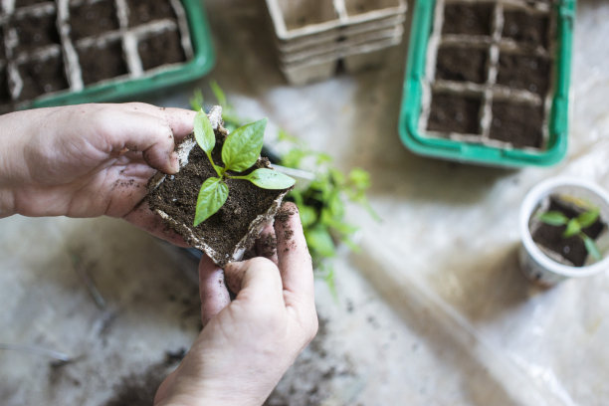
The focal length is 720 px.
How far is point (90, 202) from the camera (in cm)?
43.5
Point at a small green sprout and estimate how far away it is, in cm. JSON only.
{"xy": [233, 164], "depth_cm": 37.3}
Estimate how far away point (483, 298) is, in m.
0.545
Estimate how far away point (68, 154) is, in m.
0.391
